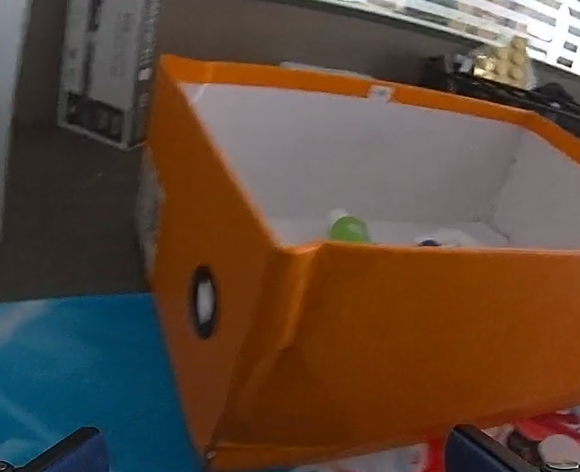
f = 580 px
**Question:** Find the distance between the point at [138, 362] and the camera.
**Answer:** Approximately 0.244 m.

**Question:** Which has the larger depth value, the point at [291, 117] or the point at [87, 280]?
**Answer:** The point at [291, 117].

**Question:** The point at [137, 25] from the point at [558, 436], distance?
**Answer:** Approximately 0.372 m.

